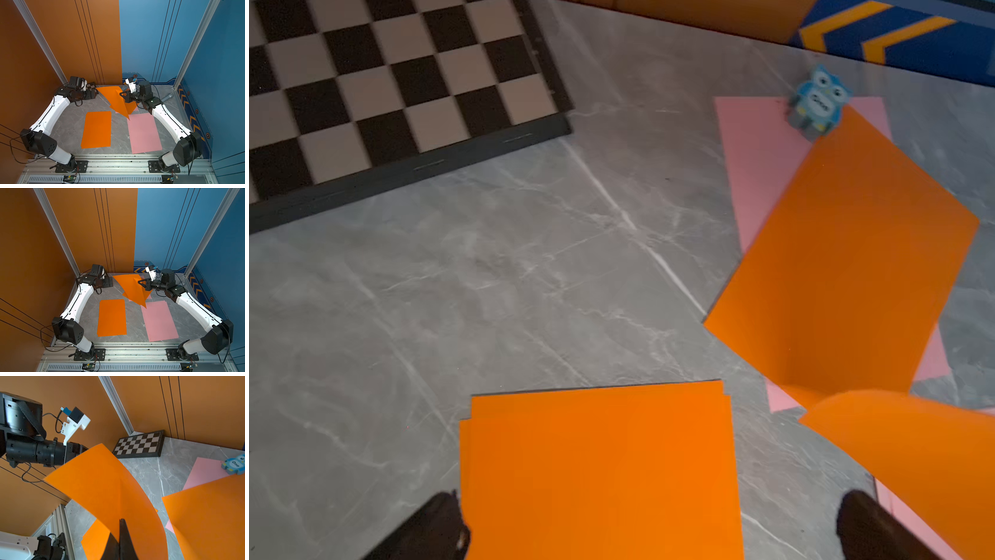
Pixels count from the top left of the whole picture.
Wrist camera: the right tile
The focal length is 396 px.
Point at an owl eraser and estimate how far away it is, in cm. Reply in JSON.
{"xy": [818, 101], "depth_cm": 41.3}
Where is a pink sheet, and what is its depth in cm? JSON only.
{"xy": [755, 176], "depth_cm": 40.1}
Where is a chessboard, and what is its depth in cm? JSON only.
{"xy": [325, 95], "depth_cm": 28.8}
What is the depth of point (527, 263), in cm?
33.6
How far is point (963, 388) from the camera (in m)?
0.412
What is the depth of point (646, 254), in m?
0.361
